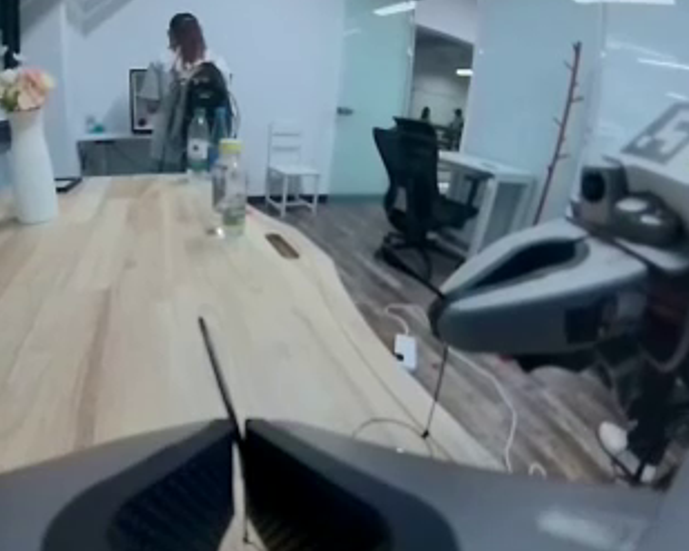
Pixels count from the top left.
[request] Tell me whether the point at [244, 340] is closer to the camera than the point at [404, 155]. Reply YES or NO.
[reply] YES
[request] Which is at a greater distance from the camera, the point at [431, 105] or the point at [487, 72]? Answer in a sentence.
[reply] The farther one is the point at [431, 105].
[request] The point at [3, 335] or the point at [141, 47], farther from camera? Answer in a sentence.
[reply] The point at [141, 47], it's more distant.
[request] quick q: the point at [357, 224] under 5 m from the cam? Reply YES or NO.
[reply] YES
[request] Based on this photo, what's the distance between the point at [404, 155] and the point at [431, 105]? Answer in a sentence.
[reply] It's about 2.04 m.
